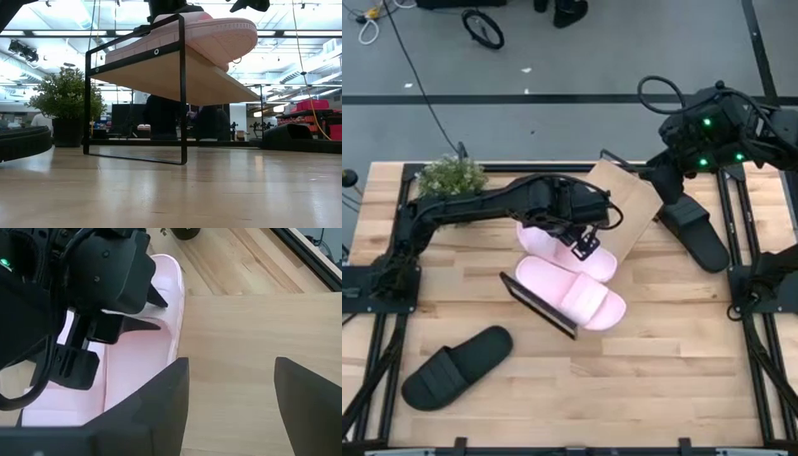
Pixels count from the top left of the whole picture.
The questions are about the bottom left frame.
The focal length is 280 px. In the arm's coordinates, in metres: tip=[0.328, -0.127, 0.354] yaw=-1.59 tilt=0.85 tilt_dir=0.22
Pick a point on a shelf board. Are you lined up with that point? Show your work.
Shelf board: pixel (229, 343)
Where the gripper would land if lowered straight down: (271, 422)
Gap right in the image: about -0.044 m
Gap up in the image: about 0.096 m
Image right, in the arm's axes = (cos(yaw), sin(yaw)) = (cos(-1.59), sin(-1.59)) = (-0.019, -1.000)
Image up, in the arm's axes = (-sin(yaw), cos(yaw)) = (1.000, -0.019)
Move = gap right * image right + gap up * image up = -0.044 * (-0.019, -1.000) + 0.096 * (1.000, -0.019) = (0.097, 0.042) m
New position = tip + move = (0.328, -0.127) + (0.097, 0.042) = (0.425, -0.085) m
Distance to move = sqrt(0.097^2 + 0.042^2) = 0.106 m
Lined up (within 0.02 m)? 0.106 >= 0.02, so no
